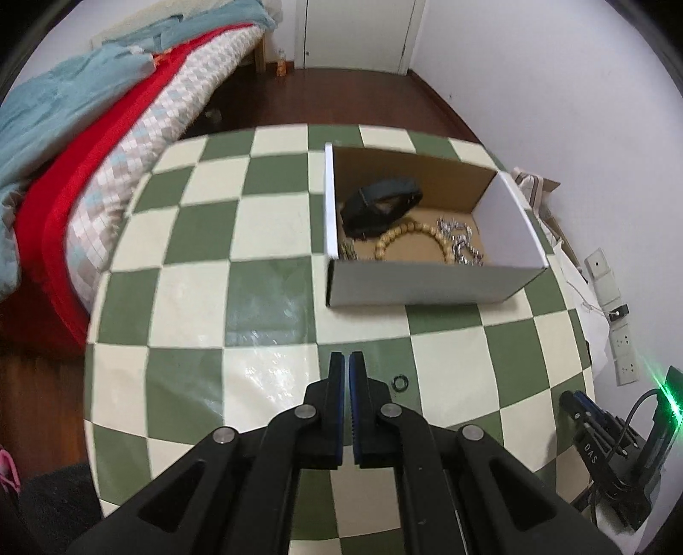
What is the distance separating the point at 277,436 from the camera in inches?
2.54

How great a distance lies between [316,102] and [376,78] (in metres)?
0.777

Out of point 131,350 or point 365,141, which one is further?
point 365,141

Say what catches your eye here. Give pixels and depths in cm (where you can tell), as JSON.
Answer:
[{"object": "wooden bead bracelet", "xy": [409, 235]}, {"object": "bed", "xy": [86, 140]}, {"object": "silver chain", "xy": [459, 243]}, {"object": "open white cardboard box", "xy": [426, 290], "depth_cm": 19.6}, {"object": "green-and-cream checked table", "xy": [196, 299], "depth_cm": 20.4}, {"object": "small black ring", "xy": [401, 382]}]

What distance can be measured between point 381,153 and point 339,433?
0.220 meters

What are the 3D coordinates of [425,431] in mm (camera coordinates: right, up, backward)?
(24, -41, -66)

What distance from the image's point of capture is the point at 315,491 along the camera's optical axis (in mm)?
149

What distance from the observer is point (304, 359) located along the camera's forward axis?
194 mm

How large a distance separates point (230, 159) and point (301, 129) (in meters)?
0.114

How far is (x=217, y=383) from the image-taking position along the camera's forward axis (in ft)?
0.581

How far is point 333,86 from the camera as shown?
4.497 ft

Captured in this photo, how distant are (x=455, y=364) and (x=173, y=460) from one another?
0.249m

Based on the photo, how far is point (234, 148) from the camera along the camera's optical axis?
29.9 cm

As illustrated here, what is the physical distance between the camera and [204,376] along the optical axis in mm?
177

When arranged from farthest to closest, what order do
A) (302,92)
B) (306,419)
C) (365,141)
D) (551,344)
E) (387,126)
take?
(302,92) > (387,126) > (365,141) > (551,344) > (306,419)

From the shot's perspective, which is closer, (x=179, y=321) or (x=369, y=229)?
(x=179, y=321)

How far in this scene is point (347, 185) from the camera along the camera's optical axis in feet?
0.796

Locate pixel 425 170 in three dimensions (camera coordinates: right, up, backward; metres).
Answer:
(0.079, 0.117, -0.229)
